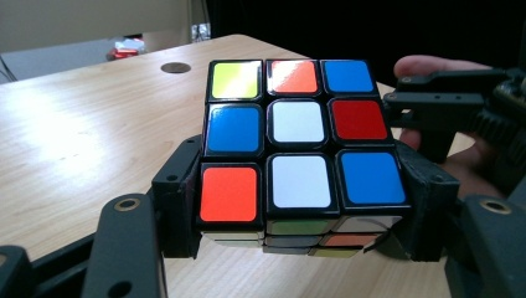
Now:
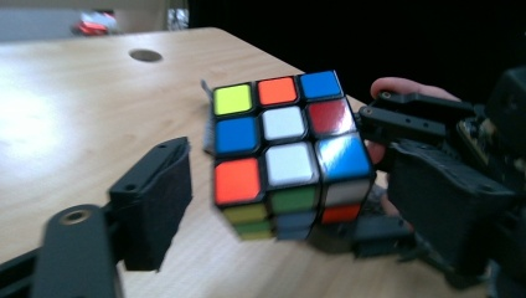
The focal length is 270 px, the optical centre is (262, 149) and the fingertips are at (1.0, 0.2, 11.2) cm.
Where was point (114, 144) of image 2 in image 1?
[155, 151]
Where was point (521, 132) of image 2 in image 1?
out of view
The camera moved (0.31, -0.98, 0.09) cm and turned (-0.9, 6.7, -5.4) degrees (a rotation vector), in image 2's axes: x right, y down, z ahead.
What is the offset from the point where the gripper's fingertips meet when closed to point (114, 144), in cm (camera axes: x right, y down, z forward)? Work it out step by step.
In image 1: (155, 151)
Lens distortion: small
With the camera's turn undone = (155, 151) rotated by (0.9, -6.7, 5.4) degrees = (117, 135)
Shift in y = 135 − 144 = -9 px, too small to triangulate
Depth ≈ 26.4 cm
Right of the camera ≈ -14.6 cm
Down from the camera ≈ -0.4 cm
Offset = (right, down, depth) − fingertips = (-14.6, -0.4, 26.4) − (1.0, 0.2, 11.2) = (-15.6, -0.6, 15.2) cm
Would closing now pinch that exact spot? no
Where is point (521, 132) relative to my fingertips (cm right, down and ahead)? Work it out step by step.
In image 1: out of view, so can't triangulate
Depth ≈ 12.1 cm
Right of the camera = (x − centre x) × depth / focal length = (521 − 262) × 12.1 / 270 = 11.6 cm
Down from the camera = (y − centre y) × depth / focal length = (132 − 149) × 12.1 / 270 = -0.8 cm
Offset = (right, down, depth) − fingertips = (11.6, -0.8, 12.1) − (1.0, 0.2, 11.2) = (10.6, -1.0, 0.9) cm
Would closing now pinch that exact spot? no
